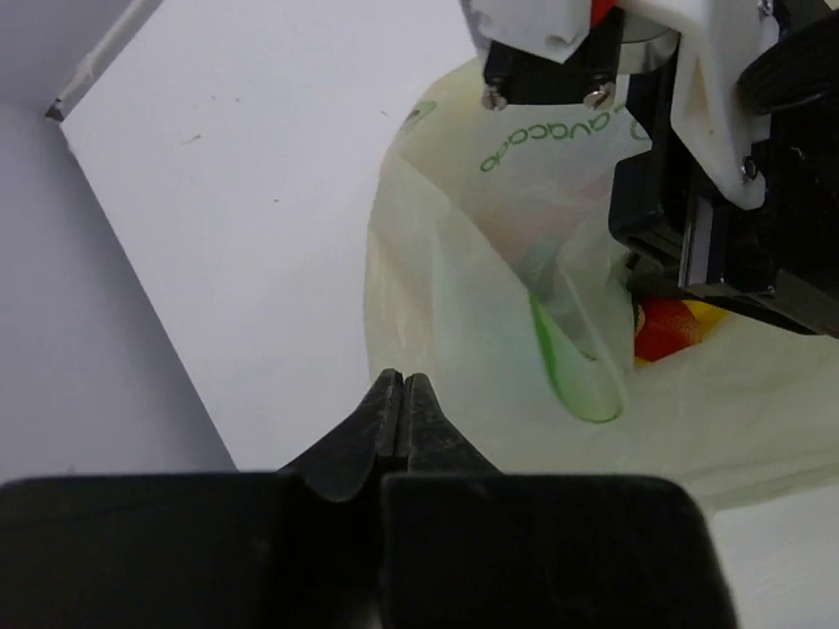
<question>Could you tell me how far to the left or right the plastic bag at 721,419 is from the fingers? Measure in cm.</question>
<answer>My estimate is 17.2 centimetres right.</answer>
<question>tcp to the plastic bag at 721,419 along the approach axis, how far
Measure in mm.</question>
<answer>Close to 53 millimetres.</answer>
